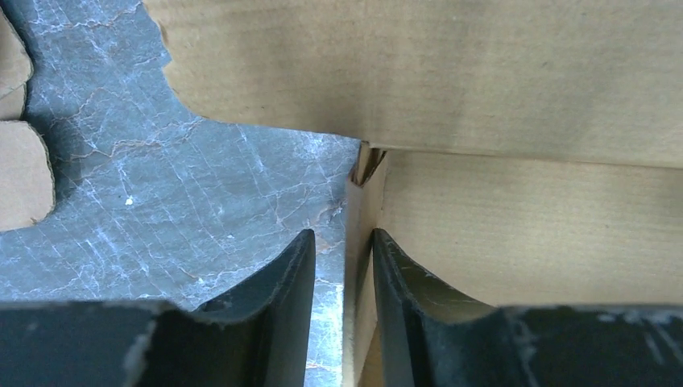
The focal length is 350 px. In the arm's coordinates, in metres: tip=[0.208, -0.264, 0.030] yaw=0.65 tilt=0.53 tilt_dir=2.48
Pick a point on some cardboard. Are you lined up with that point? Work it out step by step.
Cardboard: at (26, 181)
Spot straight below the gripper: (349, 217)
Gap right in the picture ≈ -0.168 m
Gap up in the picture ≈ 0.014 m
Picture right, in the arm's axes = (cos(yaw), sin(yaw)) = (cos(0.65), sin(0.65)) = (0.796, 0.605)
Picture up, in the arm's axes = (-sin(yaw), cos(yaw)) = (-0.605, 0.796)
Move = gap right * picture right + gap up * picture up = -0.168 * (0.796, 0.605) + 0.014 * (-0.605, 0.796) = (-0.142, -0.090) m
Goal = tip + move = (0.208, -0.264) + (-0.142, -0.090) = (0.066, -0.354) m
Length of the move = sqrt((-0.142)^2 + (-0.090)^2) = 0.168 m
Lined up (within 0.02 m)? 0.168 >= 0.02, so no
